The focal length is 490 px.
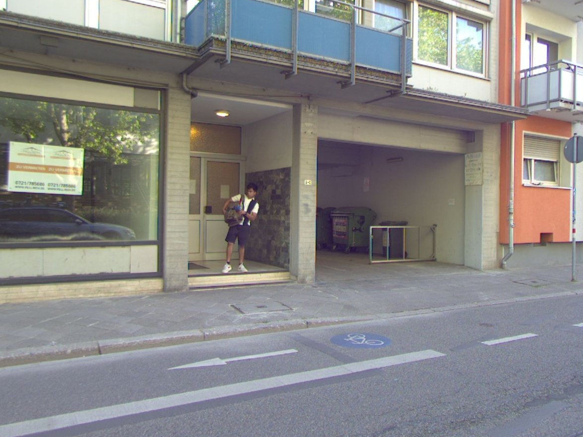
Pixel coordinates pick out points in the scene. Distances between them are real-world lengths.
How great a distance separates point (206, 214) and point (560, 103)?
8.79 metres

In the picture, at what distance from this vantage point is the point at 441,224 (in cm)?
1328

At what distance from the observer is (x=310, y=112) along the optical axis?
9.52 metres

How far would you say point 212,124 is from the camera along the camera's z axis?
36.7 ft

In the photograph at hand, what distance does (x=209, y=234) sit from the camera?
36.7ft

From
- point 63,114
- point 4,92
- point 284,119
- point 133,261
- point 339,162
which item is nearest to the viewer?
point 4,92

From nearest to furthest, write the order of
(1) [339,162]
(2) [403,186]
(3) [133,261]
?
(3) [133,261] → (2) [403,186] → (1) [339,162]

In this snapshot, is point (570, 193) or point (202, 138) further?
point (570, 193)

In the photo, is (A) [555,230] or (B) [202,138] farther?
(A) [555,230]

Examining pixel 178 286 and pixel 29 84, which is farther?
pixel 178 286

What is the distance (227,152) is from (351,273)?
12.9 ft

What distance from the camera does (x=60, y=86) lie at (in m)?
7.43

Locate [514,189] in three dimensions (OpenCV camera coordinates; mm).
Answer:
(5708, -717, 12414)

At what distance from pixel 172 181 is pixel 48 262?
2.21 metres

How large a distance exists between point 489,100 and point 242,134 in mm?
6219

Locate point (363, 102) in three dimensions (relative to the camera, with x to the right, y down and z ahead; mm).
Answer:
(1499, -2338, 10146)

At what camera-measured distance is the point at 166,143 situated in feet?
26.8

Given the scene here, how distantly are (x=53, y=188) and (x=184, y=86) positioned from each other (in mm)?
2594

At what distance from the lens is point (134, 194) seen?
944 cm

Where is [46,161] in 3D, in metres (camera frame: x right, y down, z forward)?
(-3.71, -0.83, 7.42)

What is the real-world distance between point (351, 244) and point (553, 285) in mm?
7163

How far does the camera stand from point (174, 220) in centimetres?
823

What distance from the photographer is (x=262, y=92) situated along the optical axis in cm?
902
